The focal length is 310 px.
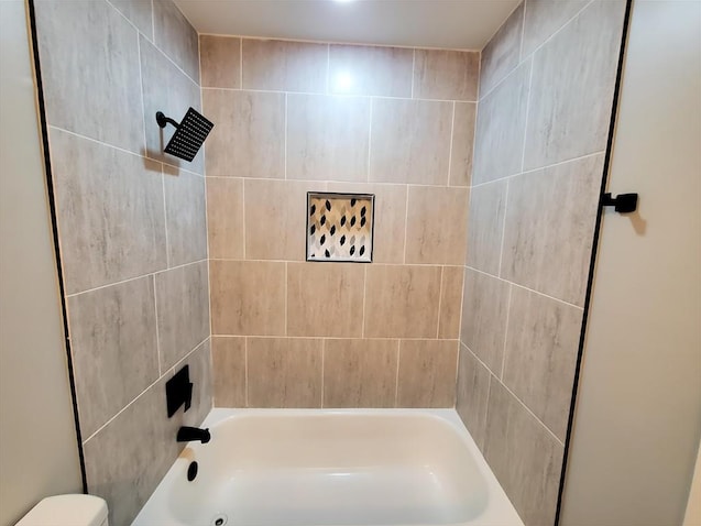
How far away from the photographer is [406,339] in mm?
1648

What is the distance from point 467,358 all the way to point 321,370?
29.8 inches

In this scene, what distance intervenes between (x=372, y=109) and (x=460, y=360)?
1358mm

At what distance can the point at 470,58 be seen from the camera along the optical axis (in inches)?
58.3

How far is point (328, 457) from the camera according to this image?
5.46 ft

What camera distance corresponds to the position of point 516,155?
115 cm

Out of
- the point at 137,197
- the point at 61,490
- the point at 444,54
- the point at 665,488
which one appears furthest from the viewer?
the point at 444,54

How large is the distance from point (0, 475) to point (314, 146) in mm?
1419

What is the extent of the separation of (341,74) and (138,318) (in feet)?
4.38

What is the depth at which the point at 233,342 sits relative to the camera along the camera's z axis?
1619mm

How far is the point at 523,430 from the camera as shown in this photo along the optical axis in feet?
3.50

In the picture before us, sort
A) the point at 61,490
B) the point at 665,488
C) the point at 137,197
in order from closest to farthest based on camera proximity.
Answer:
1. the point at 665,488
2. the point at 61,490
3. the point at 137,197

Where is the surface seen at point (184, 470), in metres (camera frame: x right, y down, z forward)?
(-0.69, 0.87, 1.29)

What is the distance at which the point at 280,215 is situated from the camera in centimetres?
153

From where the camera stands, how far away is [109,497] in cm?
90

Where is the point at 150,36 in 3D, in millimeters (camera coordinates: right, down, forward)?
(-685, -773, 1053)

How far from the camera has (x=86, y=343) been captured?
0.80m

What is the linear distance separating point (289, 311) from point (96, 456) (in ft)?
2.94

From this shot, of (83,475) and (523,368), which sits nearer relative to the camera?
(83,475)

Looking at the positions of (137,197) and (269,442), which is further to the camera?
(269,442)

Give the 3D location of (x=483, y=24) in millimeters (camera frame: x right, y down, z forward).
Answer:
(551, -987, 1278)

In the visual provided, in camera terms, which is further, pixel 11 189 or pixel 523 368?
pixel 523 368

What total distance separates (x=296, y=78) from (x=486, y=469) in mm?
1938
